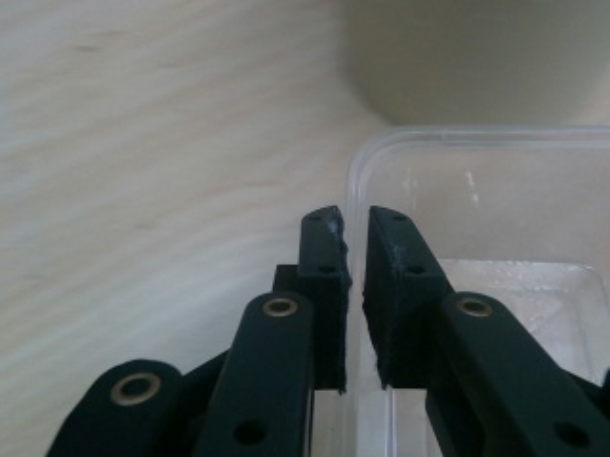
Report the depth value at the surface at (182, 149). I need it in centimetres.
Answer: 21.5cm
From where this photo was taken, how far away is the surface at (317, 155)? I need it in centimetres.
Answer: 20.3cm
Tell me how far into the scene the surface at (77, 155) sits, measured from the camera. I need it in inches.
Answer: 8.8in
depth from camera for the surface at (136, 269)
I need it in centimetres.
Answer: 18.7cm
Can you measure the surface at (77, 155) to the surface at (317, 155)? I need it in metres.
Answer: 0.129m
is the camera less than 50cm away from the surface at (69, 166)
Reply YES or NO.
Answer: YES
